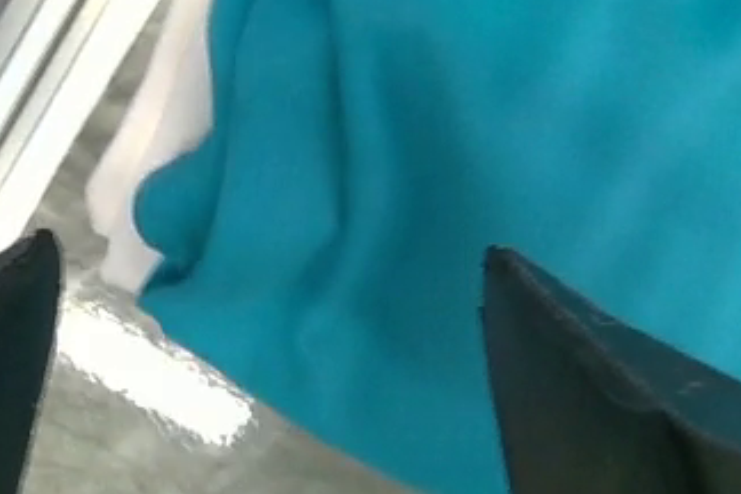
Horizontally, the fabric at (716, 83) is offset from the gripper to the right.
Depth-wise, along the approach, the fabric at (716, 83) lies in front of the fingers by 0.08 m.
